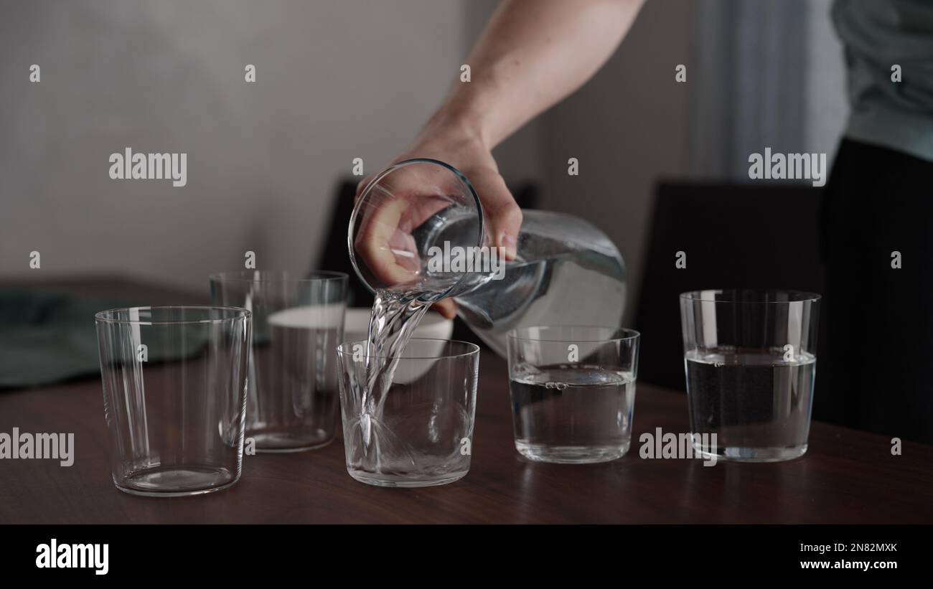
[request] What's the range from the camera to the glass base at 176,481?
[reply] Depth: 85.6 cm.
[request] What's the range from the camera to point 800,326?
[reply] Depth: 93.0 cm.
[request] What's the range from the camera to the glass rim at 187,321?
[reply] Depth: 84.6 cm.
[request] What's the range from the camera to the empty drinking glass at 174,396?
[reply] Depth: 84.5 cm.
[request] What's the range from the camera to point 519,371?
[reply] Depth: 93.1 cm.
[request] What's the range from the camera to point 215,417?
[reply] Depth: 86.0 cm.
